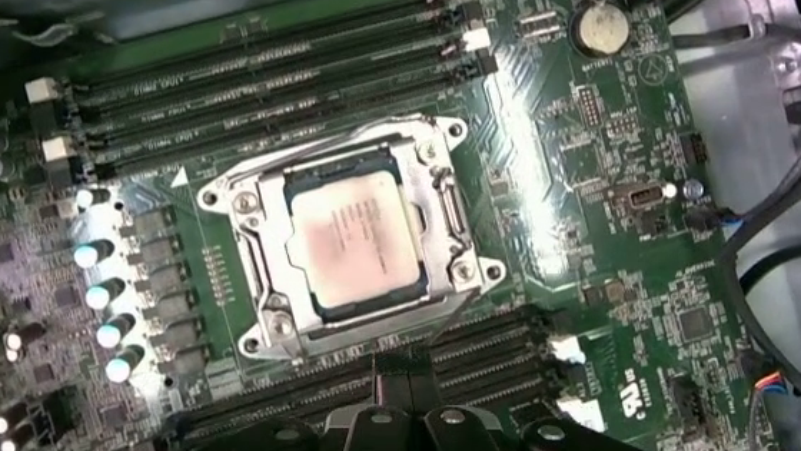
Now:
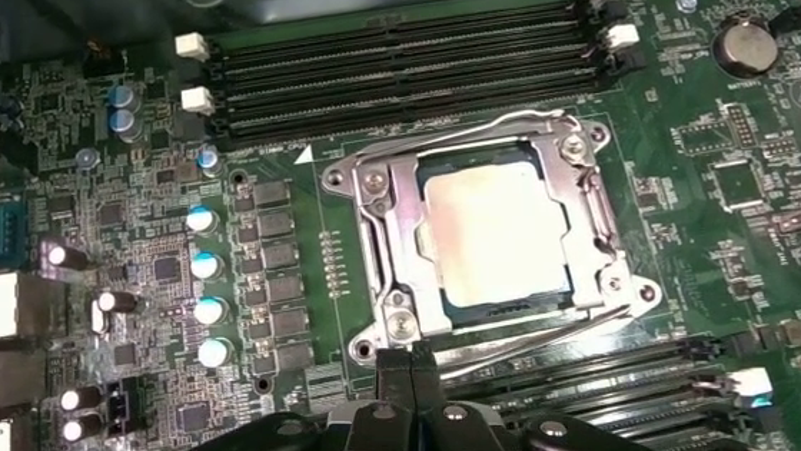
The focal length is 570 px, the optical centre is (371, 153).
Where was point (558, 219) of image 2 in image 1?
[415, 221]
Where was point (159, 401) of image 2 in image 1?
[81, 406]
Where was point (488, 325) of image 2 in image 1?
[355, 319]
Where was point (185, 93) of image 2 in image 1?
[45, 145]
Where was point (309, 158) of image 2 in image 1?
[184, 179]
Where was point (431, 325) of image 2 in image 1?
[305, 323]
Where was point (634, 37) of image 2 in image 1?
[484, 42]
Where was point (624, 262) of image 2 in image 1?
[473, 252]
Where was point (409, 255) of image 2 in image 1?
[282, 265]
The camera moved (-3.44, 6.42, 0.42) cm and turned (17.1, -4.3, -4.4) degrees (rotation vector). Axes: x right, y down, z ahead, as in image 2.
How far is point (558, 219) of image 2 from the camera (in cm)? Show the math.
Same point in image 1: (415, 221)
Lens distortion: small
Without the rotation = (415, 221) rotated by (-17.1, 4.3, 4.4) degrees = (452, 412)
Shift in y = 412 - 219 = 193 px
Pixels from centre = 412 - 153 = 259 px
Depth = (focal length * move down - pixels from centre * move ahead) / shift = (570 * 6.42 - 259 * 0.42) / 193 = (3659.4 - 108.78) / 193 = 3550.62 / 193 = 18.4 cm
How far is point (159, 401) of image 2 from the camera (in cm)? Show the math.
Same point in image 1: (81, 406)
Lens distortion: small
Without the rotation = (81, 406) rotated by (-17.1, 4.3, 4.4) degrees = (54, 604)
Shift in y = 604 - 401 = 203 px
Pixels from centre = 604 - 153 = 451 px
Depth = (focal length * move down - pixels from centre * move ahead) / shift = (570 * 6.42 - 451 * 0.42) / 203 = (3659.4 - 189.42) / 203 = 3469.98 / 203 = 17.1 cm
